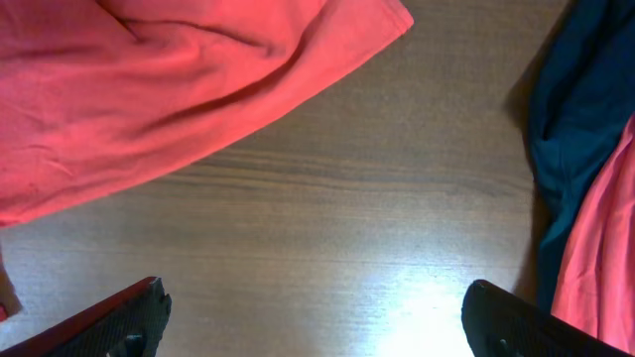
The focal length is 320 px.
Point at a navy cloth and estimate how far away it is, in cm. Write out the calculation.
Pixel: (582, 97)
Edge pixels: (528, 132), (604, 161)
Span in the image = sqrt((604 - 528)^2 + (161 - 132)^2) = 81 px
True span ≈ 7.4 cm
Depth = focal length * true span / span in the image = 320 * 7.4 / 81 = 29.2 cm
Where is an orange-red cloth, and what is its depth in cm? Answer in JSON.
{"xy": [142, 79], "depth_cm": 28.9}
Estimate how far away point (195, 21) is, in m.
0.29
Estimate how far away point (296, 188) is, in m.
0.31
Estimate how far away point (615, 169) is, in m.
0.30
